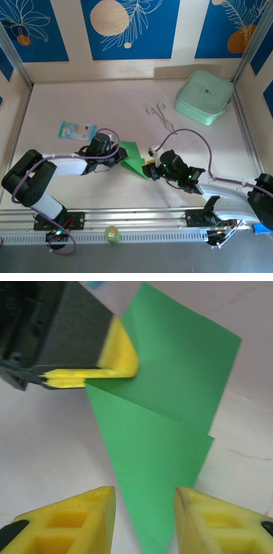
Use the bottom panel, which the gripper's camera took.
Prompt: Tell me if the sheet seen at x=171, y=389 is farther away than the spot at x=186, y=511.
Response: Yes

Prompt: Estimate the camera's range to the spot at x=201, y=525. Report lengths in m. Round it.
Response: Roughly 0.06m

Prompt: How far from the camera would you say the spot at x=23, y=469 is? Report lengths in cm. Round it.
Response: Roughly 21cm

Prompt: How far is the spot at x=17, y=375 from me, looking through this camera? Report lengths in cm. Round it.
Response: Roughly 14cm

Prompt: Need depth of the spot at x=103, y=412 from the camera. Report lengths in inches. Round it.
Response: Roughly 6in

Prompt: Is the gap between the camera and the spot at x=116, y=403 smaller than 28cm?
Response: Yes

